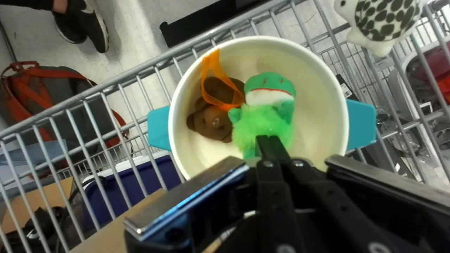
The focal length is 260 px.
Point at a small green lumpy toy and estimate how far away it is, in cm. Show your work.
Location: (261, 118)
Edge pixels: (230, 120), (294, 109)
Apparent size = √((294 − 230)² + (120 − 109)²) = 65 px
Physical size ≈ 4.4 cm
Distance from the camera = focal length × physical size / apparent size = 260 × 4.4 / 65 = 17.6 cm
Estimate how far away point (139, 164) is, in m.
0.659
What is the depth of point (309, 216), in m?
0.096
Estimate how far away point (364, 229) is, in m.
0.077
